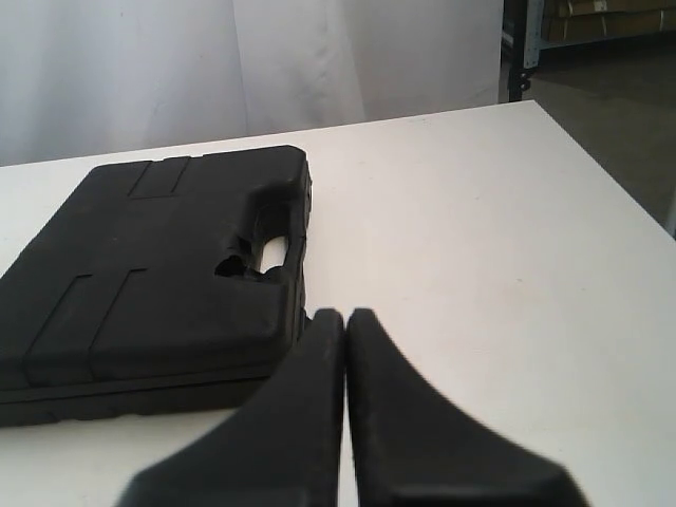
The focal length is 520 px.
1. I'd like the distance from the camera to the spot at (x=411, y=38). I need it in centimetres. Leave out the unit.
81.8
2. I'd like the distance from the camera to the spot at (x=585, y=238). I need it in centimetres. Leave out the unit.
43.2
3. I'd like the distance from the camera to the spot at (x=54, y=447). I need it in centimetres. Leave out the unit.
31.8
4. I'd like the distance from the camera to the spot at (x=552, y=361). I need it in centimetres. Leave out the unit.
33.1
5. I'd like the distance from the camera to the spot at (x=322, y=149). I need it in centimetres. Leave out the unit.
63.2
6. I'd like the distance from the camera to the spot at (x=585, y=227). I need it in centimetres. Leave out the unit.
44.4
